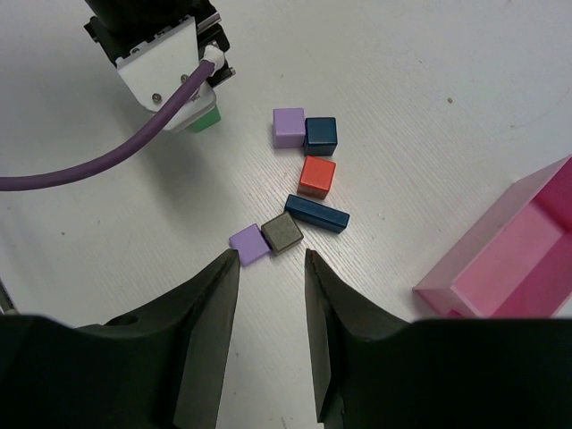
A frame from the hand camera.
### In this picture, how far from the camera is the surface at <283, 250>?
12.6 inches.

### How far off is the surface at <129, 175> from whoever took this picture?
13.8 inches.

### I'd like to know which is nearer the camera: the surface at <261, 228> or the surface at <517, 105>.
The surface at <261, 228>.

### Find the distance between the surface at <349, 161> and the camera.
14.3 inches.

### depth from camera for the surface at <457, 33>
16.0 inches.

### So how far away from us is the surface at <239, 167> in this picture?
14.1 inches.

